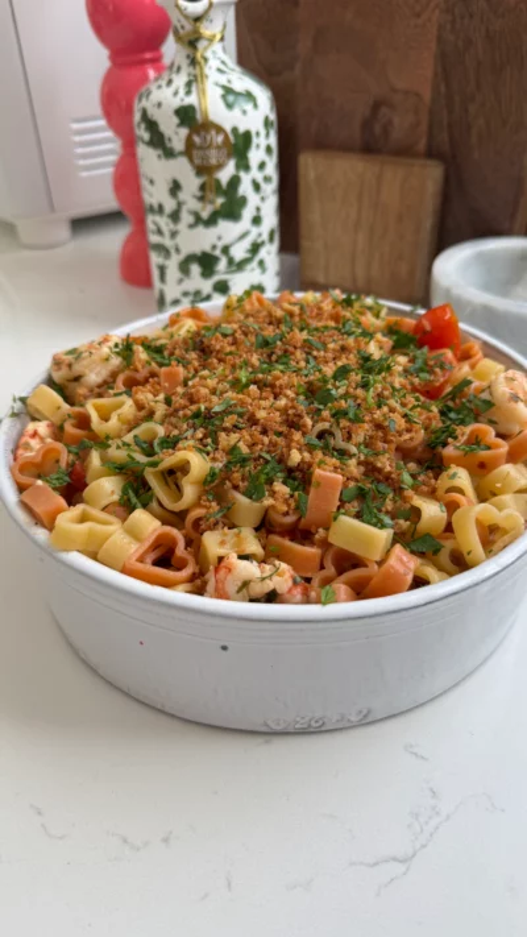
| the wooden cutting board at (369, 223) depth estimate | 861 millimeters |
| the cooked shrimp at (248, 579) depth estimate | 511 millimeters |
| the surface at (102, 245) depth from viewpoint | 1093 millimeters |
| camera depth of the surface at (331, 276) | 908 millimeters |
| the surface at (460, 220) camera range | 851 millimeters |
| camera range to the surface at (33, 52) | 934 millimeters |
